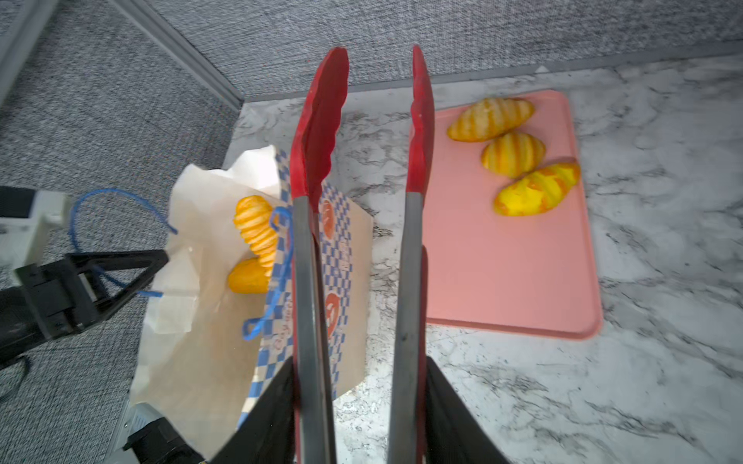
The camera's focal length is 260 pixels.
With the least rotation, the arm should get the pink tray at <512, 269> off the edge of the image. Should the camera yaw left or right? -> left
Is a small rightward camera yaw a good way to centre the pink tray at <512, 269>? -> yes
